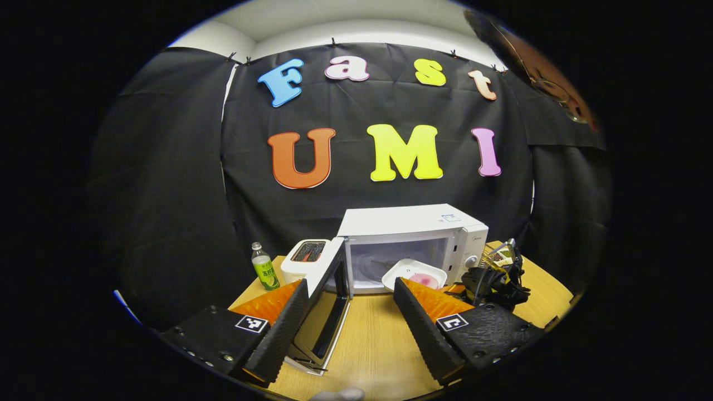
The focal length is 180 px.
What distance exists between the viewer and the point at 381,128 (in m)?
0.695

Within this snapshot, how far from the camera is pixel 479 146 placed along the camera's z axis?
678mm

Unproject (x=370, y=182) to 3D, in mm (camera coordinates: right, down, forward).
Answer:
(63, -96, 727)

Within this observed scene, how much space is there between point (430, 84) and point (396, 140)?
0.431 m

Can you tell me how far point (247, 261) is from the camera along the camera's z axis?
72.9 cm

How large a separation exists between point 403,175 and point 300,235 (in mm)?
529

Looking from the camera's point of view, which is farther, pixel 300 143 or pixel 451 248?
pixel 300 143

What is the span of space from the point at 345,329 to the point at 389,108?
91.1 centimetres

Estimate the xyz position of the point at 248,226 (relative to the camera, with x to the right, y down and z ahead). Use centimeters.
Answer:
(-49.7, 12.4, 71.9)

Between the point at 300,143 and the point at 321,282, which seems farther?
the point at 300,143

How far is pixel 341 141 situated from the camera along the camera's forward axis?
0.695 metres

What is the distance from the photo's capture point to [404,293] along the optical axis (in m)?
0.115

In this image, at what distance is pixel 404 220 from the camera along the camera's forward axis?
0.460m

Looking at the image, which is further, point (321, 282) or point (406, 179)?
point (406, 179)

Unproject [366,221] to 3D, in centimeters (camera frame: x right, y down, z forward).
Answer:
(3.1, 5.6, 47.4)

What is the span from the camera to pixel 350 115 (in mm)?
680

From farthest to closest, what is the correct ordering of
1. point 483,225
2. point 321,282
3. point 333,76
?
point 333,76 → point 483,225 → point 321,282

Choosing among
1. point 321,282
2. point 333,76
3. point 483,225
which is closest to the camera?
point 321,282

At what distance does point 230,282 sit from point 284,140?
78.7cm

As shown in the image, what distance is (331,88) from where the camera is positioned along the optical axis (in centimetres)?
64.9

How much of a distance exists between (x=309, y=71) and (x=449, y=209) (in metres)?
0.924

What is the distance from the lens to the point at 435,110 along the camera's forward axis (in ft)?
2.236

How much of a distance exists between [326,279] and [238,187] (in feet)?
2.197
